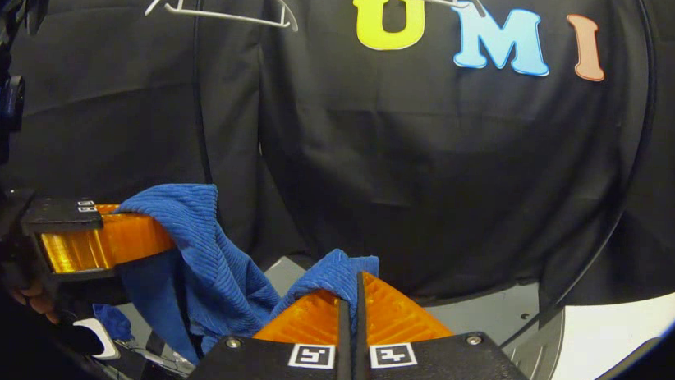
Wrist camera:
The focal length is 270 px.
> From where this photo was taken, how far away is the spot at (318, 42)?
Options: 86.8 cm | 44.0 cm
86.8 cm
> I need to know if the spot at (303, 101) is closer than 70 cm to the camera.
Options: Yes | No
No
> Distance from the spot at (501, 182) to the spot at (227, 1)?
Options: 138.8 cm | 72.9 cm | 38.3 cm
138.8 cm
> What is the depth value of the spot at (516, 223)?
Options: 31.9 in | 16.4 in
31.9 in
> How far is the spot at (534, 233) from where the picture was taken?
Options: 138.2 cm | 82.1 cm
82.1 cm
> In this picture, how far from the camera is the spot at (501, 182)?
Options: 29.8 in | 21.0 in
29.8 in
